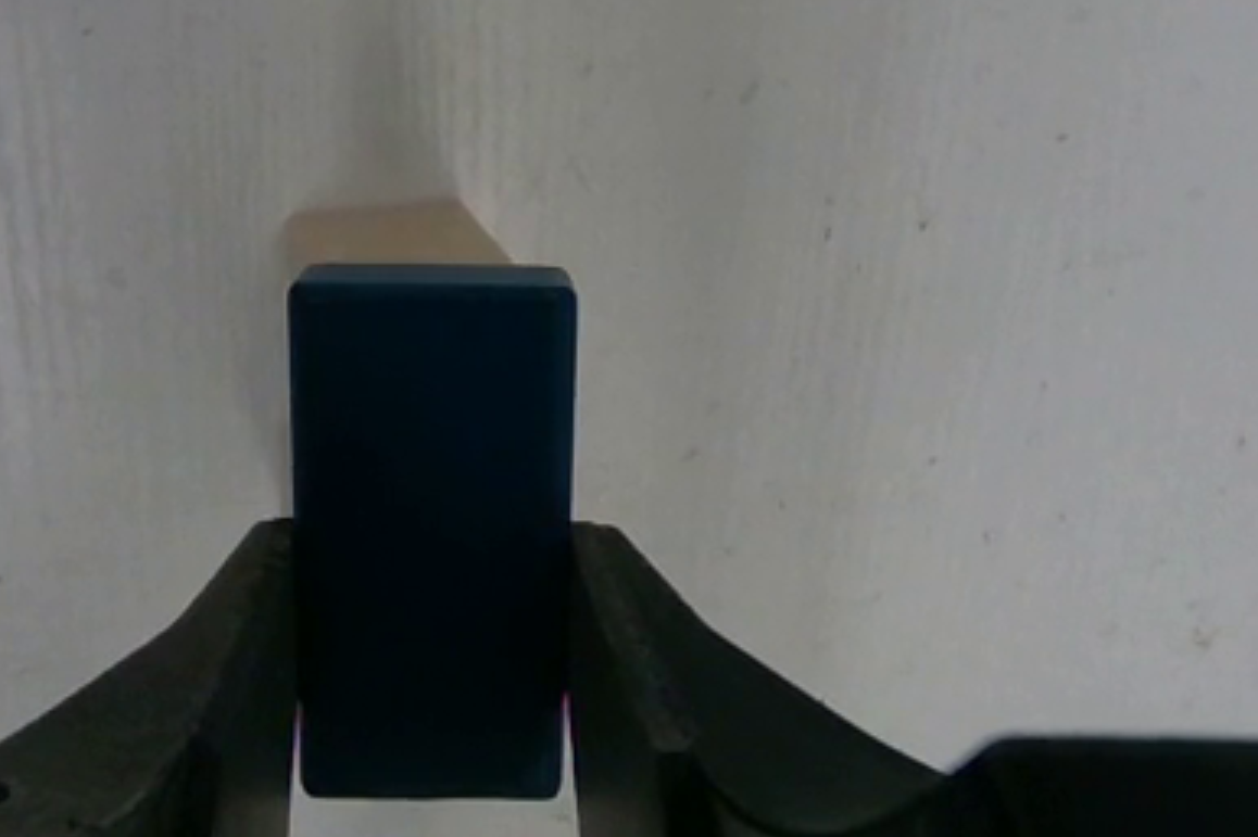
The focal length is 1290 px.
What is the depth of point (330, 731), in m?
0.137
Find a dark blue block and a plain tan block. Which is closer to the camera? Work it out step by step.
Dark blue block: pixel (431, 444), depth ≈ 13.2 cm
Plain tan block: pixel (402, 232), depth ≈ 19.8 cm
Depths: 13.2 < 19.8
Closer: dark blue block
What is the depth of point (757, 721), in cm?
8.5
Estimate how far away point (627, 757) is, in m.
0.088
